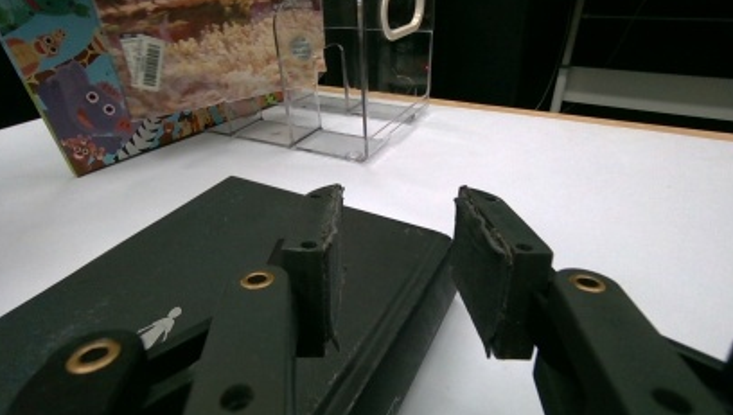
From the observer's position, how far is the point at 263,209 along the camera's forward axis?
214 mm

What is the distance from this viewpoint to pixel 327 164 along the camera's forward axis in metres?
0.340

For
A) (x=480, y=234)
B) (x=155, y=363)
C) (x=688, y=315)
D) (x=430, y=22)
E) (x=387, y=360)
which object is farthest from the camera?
(x=430, y=22)

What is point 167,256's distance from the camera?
0.603 ft

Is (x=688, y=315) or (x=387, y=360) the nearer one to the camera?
(x=387, y=360)

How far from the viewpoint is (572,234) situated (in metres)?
0.243

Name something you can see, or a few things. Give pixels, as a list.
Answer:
- clear holder [347, 99]
- cover [259, 261]

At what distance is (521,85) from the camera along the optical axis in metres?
1.601

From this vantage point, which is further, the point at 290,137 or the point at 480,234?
the point at 290,137

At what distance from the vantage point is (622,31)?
154.0cm

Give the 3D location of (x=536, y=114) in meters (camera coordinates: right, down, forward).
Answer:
(0.182, -0.100, 0.417)

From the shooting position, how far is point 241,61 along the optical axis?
1.196ft

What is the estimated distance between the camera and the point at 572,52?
1.635 m

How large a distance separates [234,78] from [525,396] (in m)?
0.343

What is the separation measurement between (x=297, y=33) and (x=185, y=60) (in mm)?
100

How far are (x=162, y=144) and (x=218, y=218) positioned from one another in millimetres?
229

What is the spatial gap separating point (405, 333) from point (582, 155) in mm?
270

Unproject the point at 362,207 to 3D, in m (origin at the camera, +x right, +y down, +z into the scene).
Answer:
(-0.003, 0.000, 0.281)
